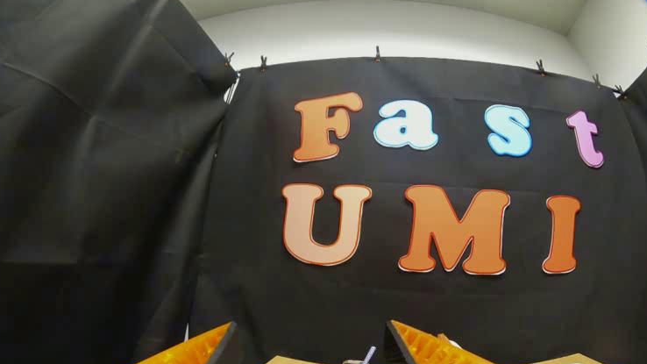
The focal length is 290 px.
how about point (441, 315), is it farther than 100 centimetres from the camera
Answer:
no
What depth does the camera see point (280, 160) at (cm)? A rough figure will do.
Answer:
103
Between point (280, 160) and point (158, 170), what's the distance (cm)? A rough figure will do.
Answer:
43
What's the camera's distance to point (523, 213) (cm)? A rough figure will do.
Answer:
76
